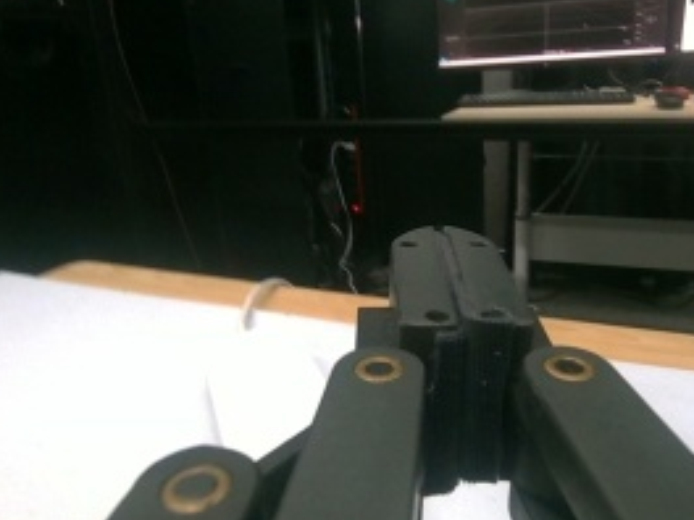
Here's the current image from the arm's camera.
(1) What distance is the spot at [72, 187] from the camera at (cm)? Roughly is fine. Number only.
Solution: 152
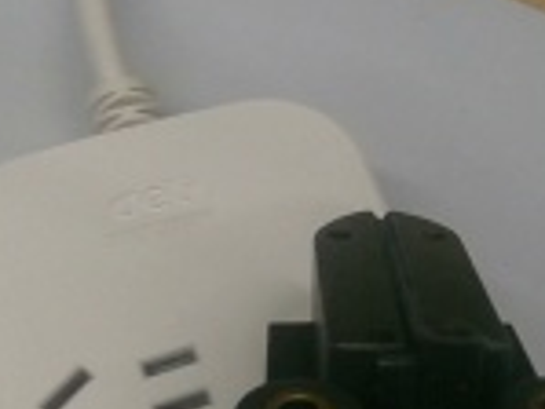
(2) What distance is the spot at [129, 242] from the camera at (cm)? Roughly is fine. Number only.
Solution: 12
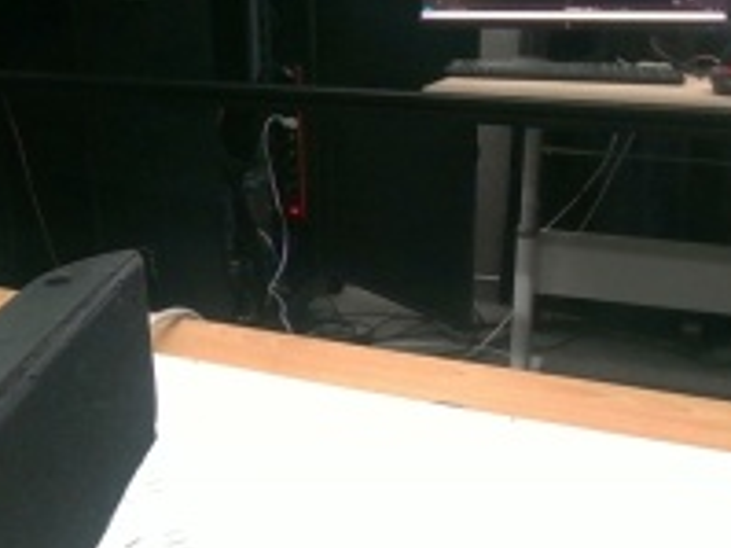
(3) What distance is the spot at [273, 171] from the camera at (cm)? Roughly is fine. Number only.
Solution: 218
